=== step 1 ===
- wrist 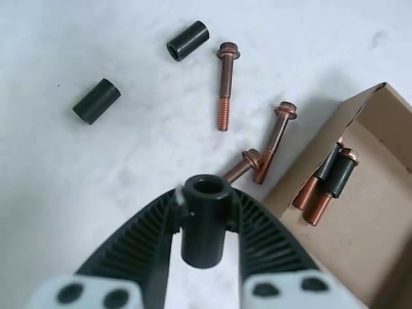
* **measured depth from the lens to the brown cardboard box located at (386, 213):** 27.1 centimeters
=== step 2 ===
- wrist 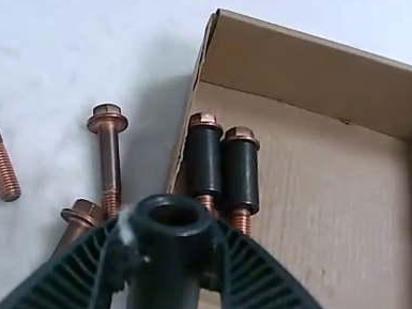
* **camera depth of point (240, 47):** 25.6 centimeters
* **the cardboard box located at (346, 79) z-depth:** 26.2 centimeters
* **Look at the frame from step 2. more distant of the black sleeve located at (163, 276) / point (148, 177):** point (148, 177)
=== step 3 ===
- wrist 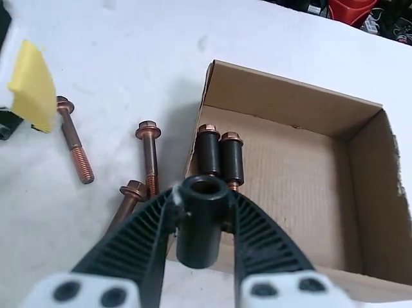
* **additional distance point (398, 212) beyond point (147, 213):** 9.2 centimeters
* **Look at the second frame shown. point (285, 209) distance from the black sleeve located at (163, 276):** 14.2 centimeters
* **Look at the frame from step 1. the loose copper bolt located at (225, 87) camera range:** 24.8 centimeters
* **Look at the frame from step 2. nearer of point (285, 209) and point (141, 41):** point (285, 209)
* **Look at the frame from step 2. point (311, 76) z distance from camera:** 26.4 centimeters
